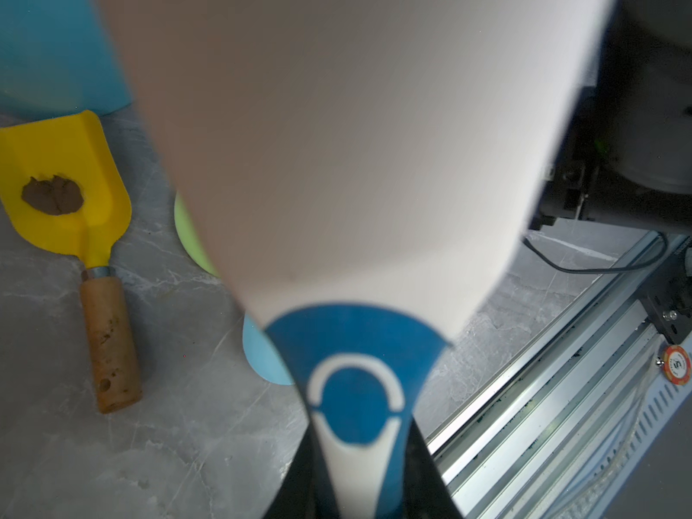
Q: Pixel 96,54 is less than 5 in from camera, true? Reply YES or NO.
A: NO.
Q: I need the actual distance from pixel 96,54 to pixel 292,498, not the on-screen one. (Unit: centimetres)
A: 23.4 cm.
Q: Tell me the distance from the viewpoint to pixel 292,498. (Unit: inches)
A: 2.6 in.
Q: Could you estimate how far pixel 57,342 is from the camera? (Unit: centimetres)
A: 20.7 cm.
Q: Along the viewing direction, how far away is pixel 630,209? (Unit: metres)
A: 0.119 m.
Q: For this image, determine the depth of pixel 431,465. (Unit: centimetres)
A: 7.1 cm.
